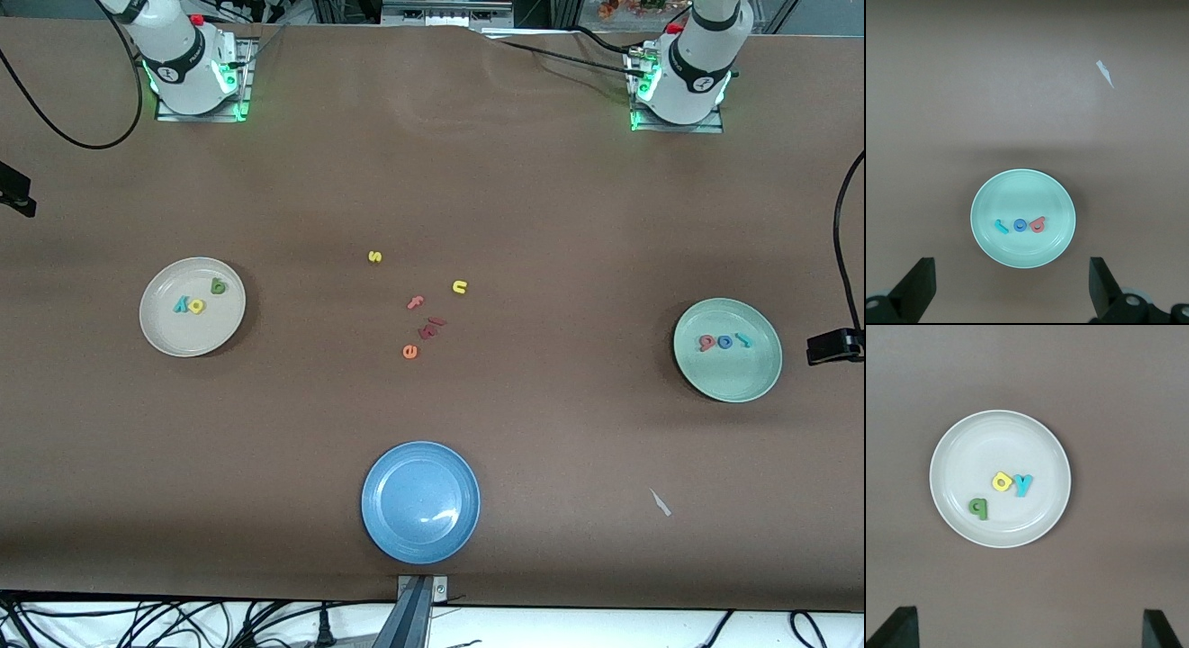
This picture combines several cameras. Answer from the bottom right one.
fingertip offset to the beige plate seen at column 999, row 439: 0.070 m to the left, 0.071 m up, 0.393 m forward.
